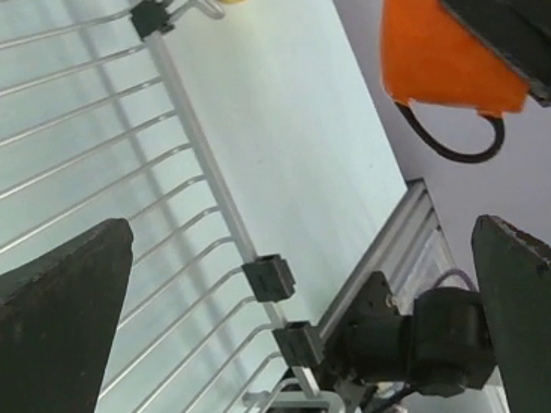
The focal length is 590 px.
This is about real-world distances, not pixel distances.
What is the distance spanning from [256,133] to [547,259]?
1.463ft

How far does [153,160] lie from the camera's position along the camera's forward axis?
42.9cm

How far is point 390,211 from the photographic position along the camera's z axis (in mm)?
740

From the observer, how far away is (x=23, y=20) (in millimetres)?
369

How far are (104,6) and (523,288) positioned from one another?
1.277 ft

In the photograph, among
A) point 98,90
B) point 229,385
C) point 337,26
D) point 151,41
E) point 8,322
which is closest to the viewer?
point 8,322

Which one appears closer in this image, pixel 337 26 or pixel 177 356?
pixel 177 356

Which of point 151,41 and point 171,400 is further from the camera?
point 171,400

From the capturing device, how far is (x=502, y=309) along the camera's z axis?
0.418 feet

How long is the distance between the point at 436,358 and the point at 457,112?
0.378 m

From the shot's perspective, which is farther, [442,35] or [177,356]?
[177,356]

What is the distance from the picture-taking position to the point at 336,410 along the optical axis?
40.6 centimetres

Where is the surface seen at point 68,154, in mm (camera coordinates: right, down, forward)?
(-133, -34, 382)

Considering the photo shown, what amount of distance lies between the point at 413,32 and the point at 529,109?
0.456 meters

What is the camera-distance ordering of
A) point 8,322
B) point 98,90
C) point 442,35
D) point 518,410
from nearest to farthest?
1. point 8,322
2. point 518,410
3. point 442,35
4. point 98,90

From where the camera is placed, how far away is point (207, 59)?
0.503 m

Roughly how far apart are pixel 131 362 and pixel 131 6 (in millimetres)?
229

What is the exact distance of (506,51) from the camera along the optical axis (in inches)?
11.71

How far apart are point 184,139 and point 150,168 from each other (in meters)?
0.050

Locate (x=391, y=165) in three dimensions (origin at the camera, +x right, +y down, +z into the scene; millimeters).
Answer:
(154, -55, 768)

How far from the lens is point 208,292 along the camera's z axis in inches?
18.03

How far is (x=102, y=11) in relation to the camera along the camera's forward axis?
1.383ft

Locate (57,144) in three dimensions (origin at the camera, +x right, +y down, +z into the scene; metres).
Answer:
(-0.138, -0.040, 0.377)
